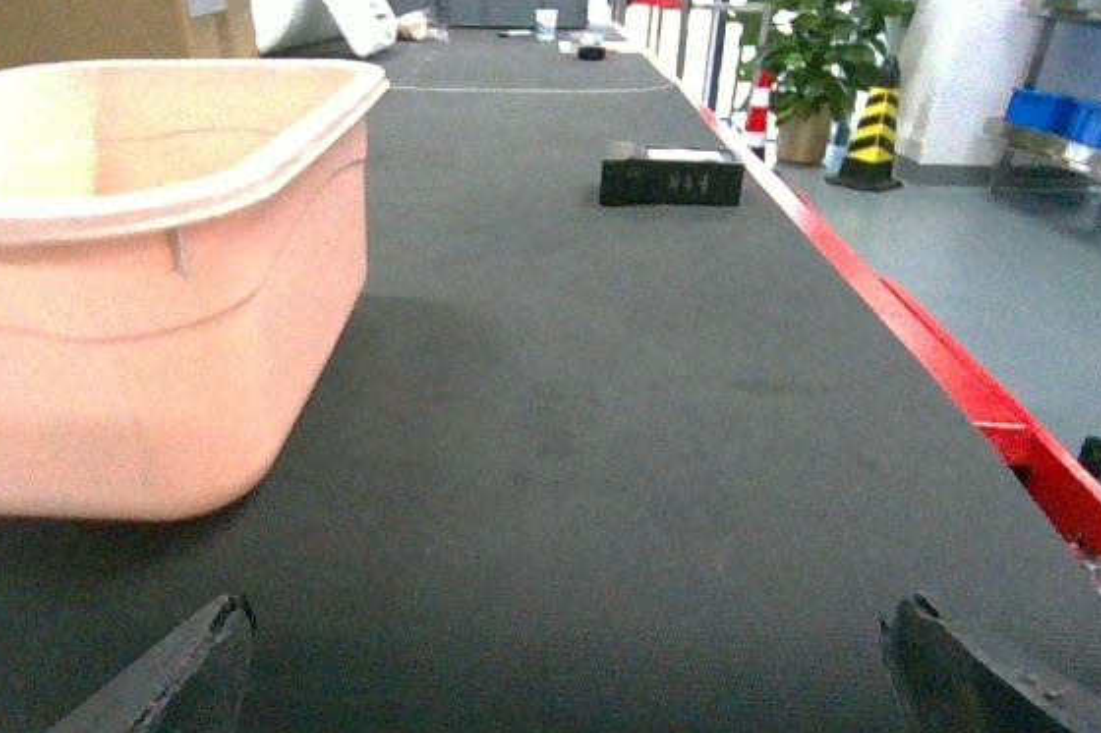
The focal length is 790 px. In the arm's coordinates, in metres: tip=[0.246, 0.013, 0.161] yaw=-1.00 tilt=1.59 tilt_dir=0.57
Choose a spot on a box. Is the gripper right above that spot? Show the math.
Box: at (87, 285)
Going straight down, the gripper lands: below the picture
Gap right in the picture: about -0.142 m
Gap up in the picture: about 0.165 m
Picture right, in the arm's axes = (cos(yaw), sin(yaw)) = (cos(-1.00), sin(-1.00)) = (0.540, -0.841)
Picture up, in the arm's axes = (-sin(yaw), cos(yaw)) = (0.841, 0.540)
Move = gap right * picture right + gap up * picture up = -0.142 * (0.540, -0.841) + 0.165 * (0.841, 0.540) = (0.062, 0.209) m
Target = tip + move = (0.246, 0.013) + (0.062, 0.209) = (0.308, 0.222) m
Length of the move = sqrt(0.062^2 + 0.209^2) = 0.218 m
Lined up (within 0.02 m)? 0.218 >= 0.02, so no
